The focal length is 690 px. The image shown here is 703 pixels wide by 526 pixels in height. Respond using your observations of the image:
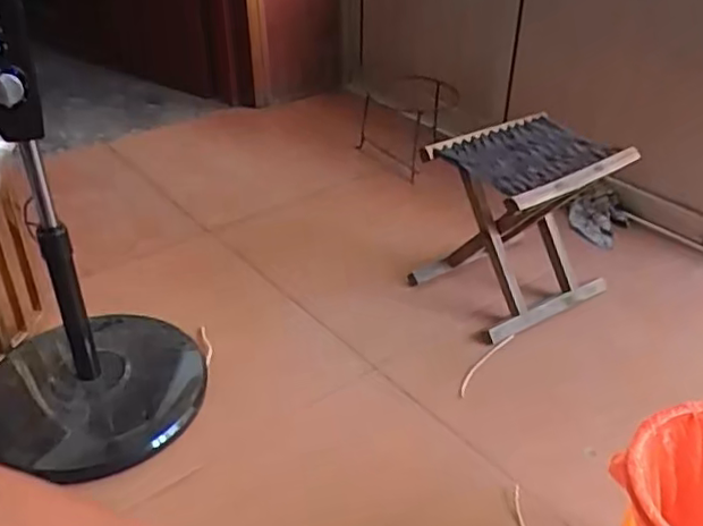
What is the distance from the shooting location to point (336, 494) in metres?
1.032

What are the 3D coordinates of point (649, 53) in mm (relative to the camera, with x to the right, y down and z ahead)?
(676, -475, 1568)

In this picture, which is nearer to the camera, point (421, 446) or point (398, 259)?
point (421, 446)

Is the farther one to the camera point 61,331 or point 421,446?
point 61,331

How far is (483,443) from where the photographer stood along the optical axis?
106.8 cm

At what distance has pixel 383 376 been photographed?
1199 millimetres

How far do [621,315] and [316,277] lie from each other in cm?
61.7

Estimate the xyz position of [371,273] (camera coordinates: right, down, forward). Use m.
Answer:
(0.042, 0.023, 1.476)

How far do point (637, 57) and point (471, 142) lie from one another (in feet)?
1.877

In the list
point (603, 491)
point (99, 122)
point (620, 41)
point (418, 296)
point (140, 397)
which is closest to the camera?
point (603, 491)

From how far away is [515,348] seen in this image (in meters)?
1.241

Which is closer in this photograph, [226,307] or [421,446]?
[421,446]

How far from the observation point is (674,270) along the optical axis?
1469mm

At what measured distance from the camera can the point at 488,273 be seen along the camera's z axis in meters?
1.407

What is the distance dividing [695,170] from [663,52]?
275mm

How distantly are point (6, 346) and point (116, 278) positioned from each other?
32.2cm

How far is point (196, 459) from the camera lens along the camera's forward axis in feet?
3.451

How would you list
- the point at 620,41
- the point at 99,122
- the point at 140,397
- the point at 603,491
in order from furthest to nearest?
the point at 99,122 > the point at 620,41 > the point at 140,397 > the point at 603,491

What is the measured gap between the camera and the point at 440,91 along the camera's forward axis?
192.7 cm

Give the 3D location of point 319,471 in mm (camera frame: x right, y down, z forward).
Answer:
(-50, 320, 1060)

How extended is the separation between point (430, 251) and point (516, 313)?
0.828 feet

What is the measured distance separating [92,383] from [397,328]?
0.539m

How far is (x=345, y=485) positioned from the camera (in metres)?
1.042
